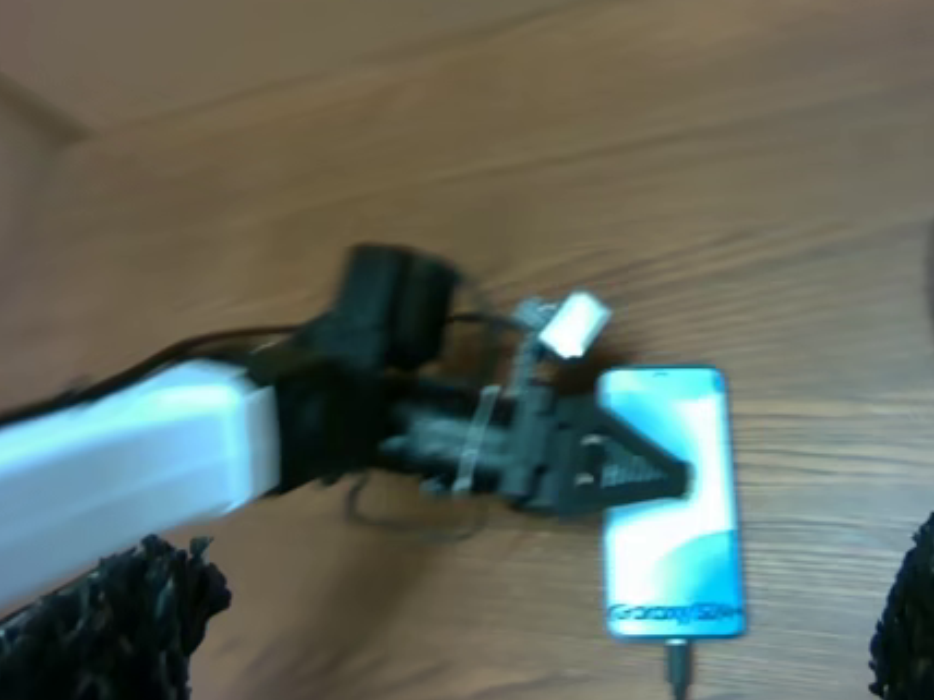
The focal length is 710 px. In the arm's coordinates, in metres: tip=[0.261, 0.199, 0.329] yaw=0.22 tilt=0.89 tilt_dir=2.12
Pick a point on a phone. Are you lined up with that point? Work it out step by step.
Phone: pixel (673, 550)
Spot straight below the gripper: (782, 615)
Error right in the image ≈ -0.055 m
Error up in the image ≈ 0.034 m
Image right, in the arm's axes = (cos(yaw), sin(yaw)) = (cos(0.22), sin(0.22)) = (0.976, 0.218)
Image up, in the arm's axes = (-sin(yaw), cos(yaw)) = (-0.218, 0.976)
Move = error right × image right + error up × image up = -0.055 × (0.976, 0.218) + 0.034 × (-0.218, 0.976) = (-0.061, 0.021) m
Goal = tip + move = (0.261, 0.199) + (-0.061, 0.021) = (0.200, 0.220) m
Distance to move = √((-0.061)² + 0.021²) = 0.065 m
Lined up (within 0.02 m)? 0.065 ≥ 0.02, so no
